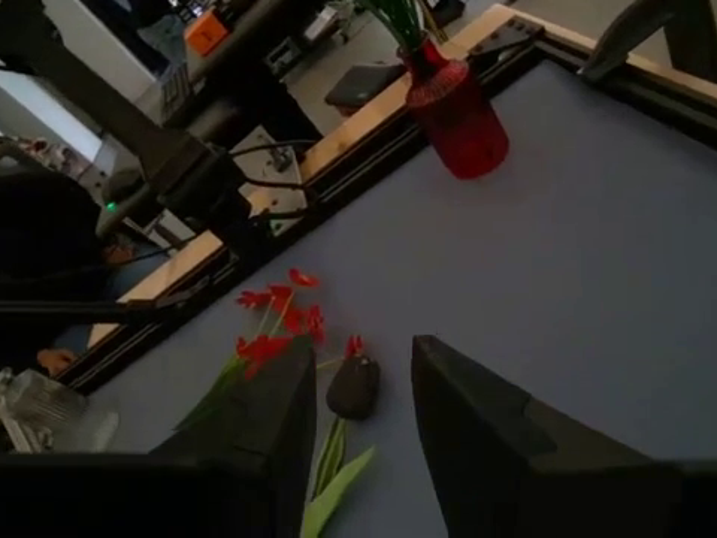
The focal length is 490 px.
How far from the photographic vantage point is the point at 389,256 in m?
0.444

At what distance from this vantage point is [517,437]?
0.214 feet

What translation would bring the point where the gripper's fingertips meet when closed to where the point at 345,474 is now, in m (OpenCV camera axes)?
(-0.010, 0.112, 0.200)

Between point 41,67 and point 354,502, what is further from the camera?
point 41,67

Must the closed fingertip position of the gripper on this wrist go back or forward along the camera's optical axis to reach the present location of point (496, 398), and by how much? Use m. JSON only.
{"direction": "back", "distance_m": 0.033}

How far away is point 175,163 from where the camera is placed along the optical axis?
1.606 ft

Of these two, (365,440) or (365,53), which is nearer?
(365,440)

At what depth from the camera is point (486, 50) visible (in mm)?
520

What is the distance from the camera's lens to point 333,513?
31.6 cm

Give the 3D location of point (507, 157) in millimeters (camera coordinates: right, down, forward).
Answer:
(128, -96, 433)

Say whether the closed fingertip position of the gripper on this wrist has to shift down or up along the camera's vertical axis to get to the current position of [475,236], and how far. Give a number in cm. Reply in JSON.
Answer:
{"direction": "up", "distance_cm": 4.5}

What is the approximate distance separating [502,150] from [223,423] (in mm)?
413

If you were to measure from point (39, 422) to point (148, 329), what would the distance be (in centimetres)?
15.9

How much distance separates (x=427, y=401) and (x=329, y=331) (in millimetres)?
336

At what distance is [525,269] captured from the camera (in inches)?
13.80

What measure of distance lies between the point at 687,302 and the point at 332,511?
243 millimetres

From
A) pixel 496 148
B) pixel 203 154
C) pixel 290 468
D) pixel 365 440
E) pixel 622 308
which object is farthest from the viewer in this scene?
pixel 203 154

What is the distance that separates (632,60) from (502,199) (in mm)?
141

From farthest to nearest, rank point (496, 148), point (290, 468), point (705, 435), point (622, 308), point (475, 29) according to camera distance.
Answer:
point (475, 29), point (496, 148), point (622, 308), point (705, 435), point (290, 468)

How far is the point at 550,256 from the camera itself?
0.345 metres

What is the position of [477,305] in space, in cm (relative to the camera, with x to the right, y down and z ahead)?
(8.4, 2.6, 35.5)

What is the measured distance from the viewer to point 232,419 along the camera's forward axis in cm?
6.6

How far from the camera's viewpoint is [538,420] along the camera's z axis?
0.228 ft

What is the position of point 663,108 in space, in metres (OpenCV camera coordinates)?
(0.210, -0.111, 0.352)

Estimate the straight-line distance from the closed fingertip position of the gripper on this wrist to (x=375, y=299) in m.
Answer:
0.310

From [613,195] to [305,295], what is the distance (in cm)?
27.2

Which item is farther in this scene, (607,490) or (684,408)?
(684,408)
